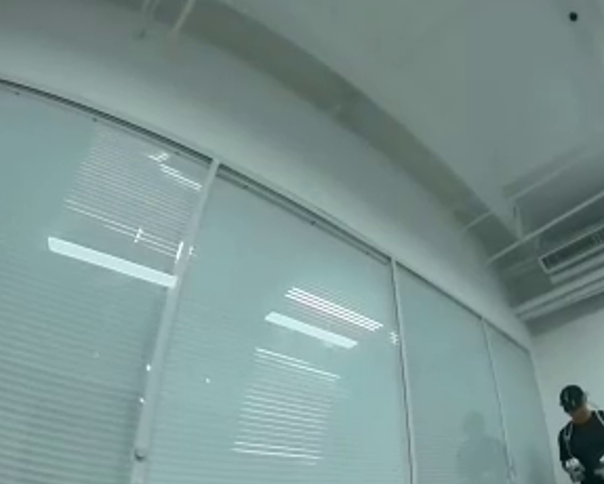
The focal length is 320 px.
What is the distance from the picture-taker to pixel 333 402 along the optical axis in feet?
3.167

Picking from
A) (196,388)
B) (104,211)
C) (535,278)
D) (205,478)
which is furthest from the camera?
(535,278)

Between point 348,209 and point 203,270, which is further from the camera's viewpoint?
point 348,209

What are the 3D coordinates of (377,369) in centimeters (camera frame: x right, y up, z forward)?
(30.5, -49.9, 117.6)

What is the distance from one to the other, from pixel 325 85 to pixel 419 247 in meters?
1.225

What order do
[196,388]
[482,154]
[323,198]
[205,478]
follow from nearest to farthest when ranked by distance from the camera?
[205,478]
[196,388]
[323,198]
[482,154]

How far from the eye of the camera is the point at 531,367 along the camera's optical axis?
219.1cm

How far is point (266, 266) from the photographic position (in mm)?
1160

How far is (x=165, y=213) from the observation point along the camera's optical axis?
3.425 ft

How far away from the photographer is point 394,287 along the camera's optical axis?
5.127ft

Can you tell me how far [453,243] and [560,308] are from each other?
3.890ft

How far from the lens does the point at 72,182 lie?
0.919m

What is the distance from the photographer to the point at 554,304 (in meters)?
2.239

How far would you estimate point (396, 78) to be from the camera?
1.883 metres

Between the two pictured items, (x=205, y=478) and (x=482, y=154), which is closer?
(x=205, y=478)

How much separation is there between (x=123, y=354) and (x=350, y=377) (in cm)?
76.2

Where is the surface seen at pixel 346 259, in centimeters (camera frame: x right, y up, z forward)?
(19.9, -7.6, 145.5)

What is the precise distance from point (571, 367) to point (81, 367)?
3.215 metres

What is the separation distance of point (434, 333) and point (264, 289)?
1.003 meters

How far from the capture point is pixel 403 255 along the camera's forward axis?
1.758 metres

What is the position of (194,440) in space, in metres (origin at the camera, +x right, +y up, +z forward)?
(-0.286, -0.479, 0.674)

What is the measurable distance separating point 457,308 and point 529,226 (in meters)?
1.267
